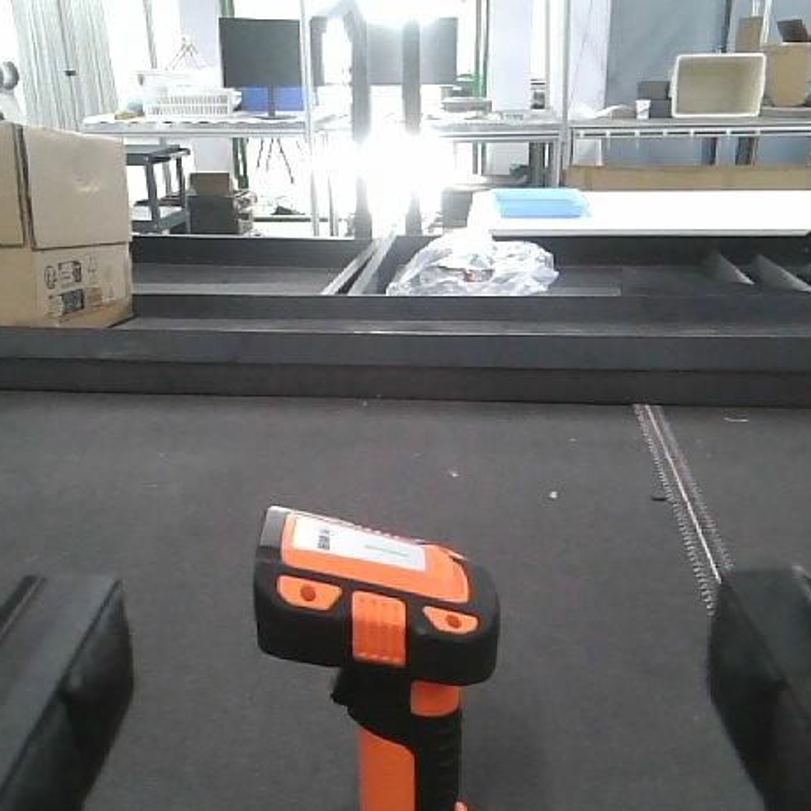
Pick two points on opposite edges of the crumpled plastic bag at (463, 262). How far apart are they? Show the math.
Real size ≈ 27.2 cm
Edge pixels: (409, 262), (552, 262)
Apparent size = 552 - 409 = 143 px
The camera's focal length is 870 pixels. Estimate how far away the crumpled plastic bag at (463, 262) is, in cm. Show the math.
Distance from the camera = focal length · real size / apparent size = 870 · 27.2 / 143 = 165.5 cm
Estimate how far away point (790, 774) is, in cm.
8.8
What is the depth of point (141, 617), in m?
0.602
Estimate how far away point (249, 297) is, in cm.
121.7
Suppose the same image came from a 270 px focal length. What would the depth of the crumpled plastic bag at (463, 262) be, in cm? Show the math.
Distance from the camera = focal length · real size / apparent size = 270 · 27.2 / 143 = 51.4 cm
